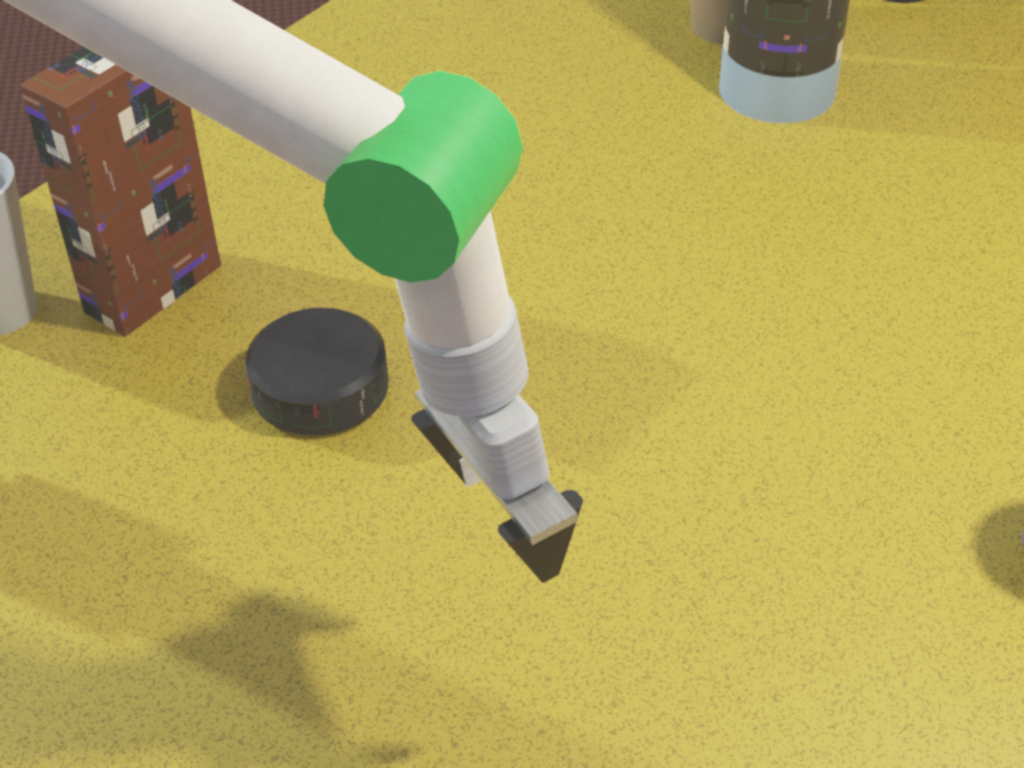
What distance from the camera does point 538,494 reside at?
0.684 meters

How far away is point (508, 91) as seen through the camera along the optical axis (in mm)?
1204

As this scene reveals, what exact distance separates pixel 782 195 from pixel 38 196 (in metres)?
0.529

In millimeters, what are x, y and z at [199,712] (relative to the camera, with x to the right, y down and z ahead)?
(-161, 169, 808)

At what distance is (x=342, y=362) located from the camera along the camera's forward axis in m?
0.942

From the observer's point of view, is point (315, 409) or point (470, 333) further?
point (315, 409)

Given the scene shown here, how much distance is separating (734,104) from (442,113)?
0.625m

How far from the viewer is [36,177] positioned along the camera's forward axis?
89.97 inches

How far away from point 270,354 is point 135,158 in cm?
14.4

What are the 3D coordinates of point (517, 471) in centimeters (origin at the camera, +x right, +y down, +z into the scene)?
(0.2, 3.7, 67.2)

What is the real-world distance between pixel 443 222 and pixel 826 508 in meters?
0.400

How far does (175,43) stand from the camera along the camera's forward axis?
59.4 centimetres

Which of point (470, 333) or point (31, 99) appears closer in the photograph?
point (470, 333)

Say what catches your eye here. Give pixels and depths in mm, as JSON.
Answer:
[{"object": "box", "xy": [122, 187], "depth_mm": 952}]

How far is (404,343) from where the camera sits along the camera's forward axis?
1.004 meters

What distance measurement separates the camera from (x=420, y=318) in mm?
636

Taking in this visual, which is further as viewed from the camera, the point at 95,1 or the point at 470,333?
the point at 470,333

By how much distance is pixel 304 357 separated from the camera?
94.5 centimetres
